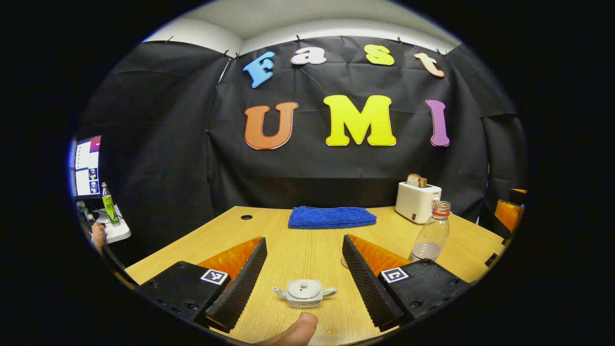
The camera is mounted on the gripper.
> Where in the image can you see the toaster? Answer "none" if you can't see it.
(416, 202)
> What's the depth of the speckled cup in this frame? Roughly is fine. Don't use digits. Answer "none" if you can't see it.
none
